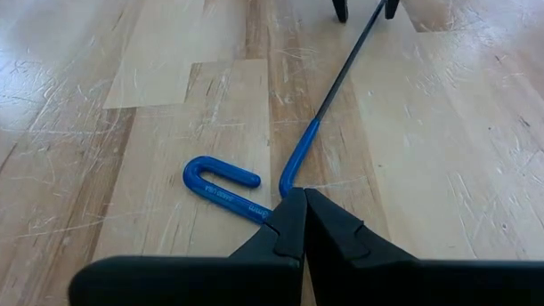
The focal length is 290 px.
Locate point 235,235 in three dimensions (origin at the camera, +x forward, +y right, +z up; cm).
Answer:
(13.0, -1.6, -3.7)

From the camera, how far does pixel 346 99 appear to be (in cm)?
17.3

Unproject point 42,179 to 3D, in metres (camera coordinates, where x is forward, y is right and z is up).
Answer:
(0.155, -0.123, -0.014)

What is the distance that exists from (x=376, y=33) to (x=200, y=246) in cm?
18.0

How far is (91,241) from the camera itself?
0.444 ft

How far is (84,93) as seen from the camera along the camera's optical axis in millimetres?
186

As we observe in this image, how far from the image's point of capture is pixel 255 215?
133mm

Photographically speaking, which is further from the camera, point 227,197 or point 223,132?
point 223,132

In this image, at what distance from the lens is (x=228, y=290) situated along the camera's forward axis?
0.036 metres

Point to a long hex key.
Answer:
(332,92)

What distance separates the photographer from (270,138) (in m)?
0.165

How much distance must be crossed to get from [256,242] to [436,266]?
40mm

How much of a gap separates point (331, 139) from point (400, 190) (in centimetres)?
4.4

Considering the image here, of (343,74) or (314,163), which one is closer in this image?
(314,163)

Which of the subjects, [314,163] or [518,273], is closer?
[518,273]

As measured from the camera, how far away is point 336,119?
0.166m

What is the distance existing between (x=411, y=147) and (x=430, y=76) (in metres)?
0.057

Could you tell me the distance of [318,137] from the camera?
6.30 inches
